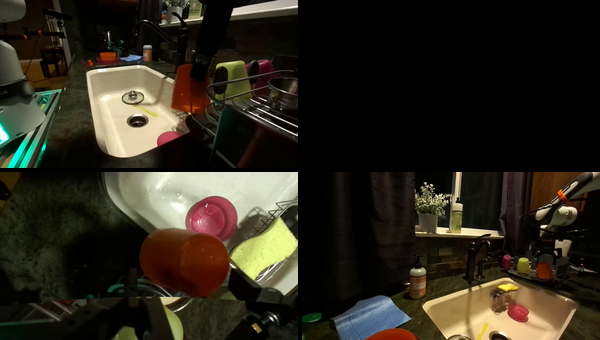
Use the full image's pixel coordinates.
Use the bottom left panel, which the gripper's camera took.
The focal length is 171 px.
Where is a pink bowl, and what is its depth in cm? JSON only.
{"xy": [212, 217], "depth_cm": 47.6}
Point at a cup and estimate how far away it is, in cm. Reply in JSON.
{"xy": [186, 261], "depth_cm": 14.2}
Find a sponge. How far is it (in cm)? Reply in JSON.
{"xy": [265, 246], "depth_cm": 32.8}
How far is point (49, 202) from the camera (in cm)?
28.0
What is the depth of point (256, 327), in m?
0.076
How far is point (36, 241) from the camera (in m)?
0.294
